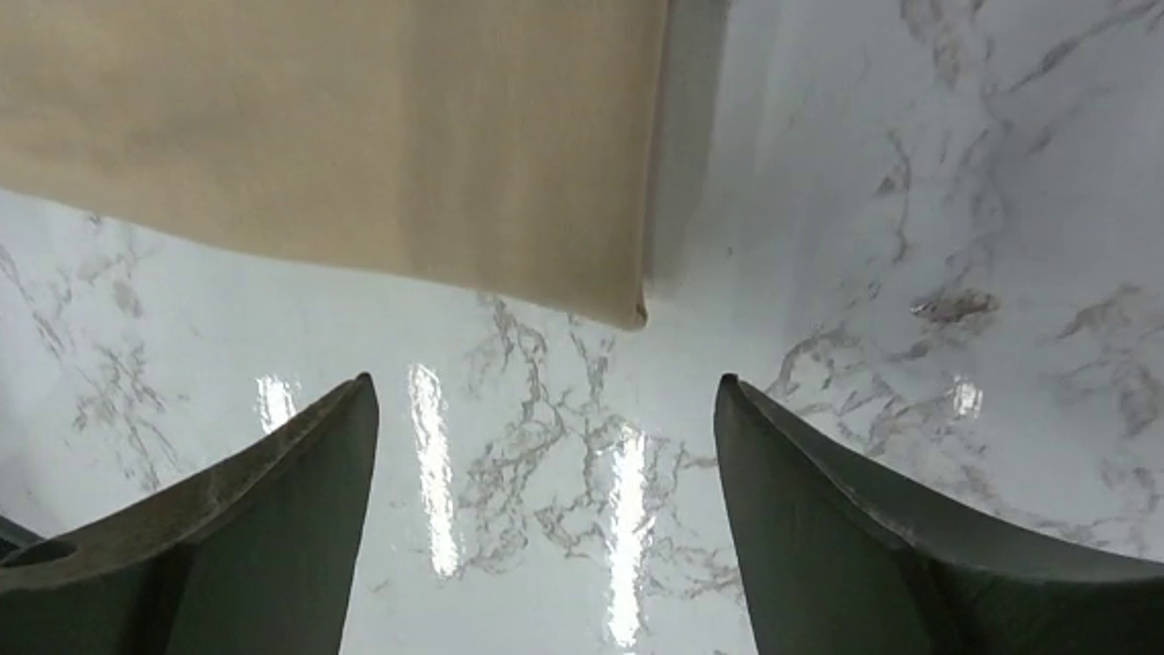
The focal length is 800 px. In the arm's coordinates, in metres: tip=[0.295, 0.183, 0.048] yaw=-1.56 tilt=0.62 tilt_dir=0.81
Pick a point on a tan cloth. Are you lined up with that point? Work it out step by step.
Tan cloth: pixel (335, 31)
Where the gripper would land if lowered vertically: (619, 319)
Gap right in the image ≈ -0.062 m
Gap up in the image ≈ 0.060 m
Image right, in the arm's axes = (cos(yaw), sin(yaw)) = (cos(-1.56), sin(-1.56)) = (0.011, -1.000)
Image up, in the arm's axes = (-sin(yaw), cos(yaw)) = (1.000, 0.011)
Move = gap right * image right + gap up * image up = -0.062 * (0.011, -1.000) + 0.060 * (1.000, 0.011) = (0.059, 0.063) m
New position = tip + move = (0.295, 0.183) + (0.059, 0.063) = (0.354, 0.246) m
Distance to move = sqrt(0.059^2 + 0.063^2) = 0.086 m
Lined up (within 0.02 m)? 0.086 >= 0.02, so no
